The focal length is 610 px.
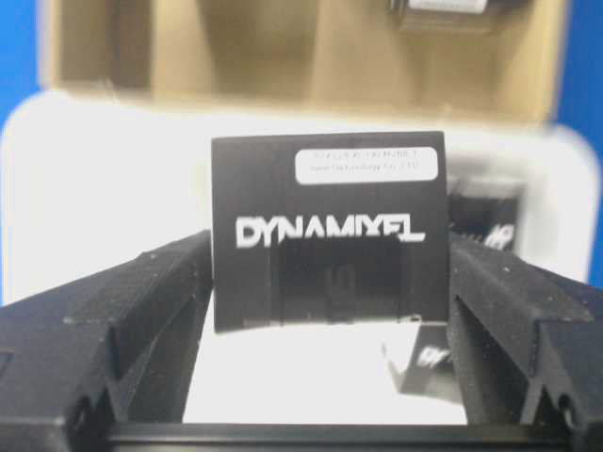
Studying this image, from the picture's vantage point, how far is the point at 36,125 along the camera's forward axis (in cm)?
31.0

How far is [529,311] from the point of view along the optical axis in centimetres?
10.2

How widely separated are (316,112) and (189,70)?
7.3cm

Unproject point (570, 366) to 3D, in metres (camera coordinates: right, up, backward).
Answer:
(0.039, -0.019, -0.087)

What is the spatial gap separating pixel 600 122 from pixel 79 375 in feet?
0.996

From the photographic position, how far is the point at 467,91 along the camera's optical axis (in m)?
0.311

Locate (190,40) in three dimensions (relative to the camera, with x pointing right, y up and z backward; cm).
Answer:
(-5.3, 9.7, -30.6)

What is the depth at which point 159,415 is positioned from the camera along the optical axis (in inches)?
5.00

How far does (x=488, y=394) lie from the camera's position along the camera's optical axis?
12.4 centimetres

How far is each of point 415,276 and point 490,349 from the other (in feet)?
0.089

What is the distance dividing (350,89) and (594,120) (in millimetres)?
126

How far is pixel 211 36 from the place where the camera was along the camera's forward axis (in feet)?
1.003

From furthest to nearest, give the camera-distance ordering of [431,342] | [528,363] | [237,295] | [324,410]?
1. [324,410]
2. [431,342]
3. [237,295]
4. [528,363]

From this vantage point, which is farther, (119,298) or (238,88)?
(238,88)

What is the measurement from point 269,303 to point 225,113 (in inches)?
6.28

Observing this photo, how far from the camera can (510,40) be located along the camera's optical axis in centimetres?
30.1

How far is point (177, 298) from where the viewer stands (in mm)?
133

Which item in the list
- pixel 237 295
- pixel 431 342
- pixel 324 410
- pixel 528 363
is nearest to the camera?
pixel 528 363

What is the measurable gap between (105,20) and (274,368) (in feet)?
0.664

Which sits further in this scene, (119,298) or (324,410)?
(324,410)

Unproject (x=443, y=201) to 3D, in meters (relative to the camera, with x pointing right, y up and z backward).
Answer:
(0.035, 0.008, -0.146)

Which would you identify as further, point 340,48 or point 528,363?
point 340,48

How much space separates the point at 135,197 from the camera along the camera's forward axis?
12.69 inches
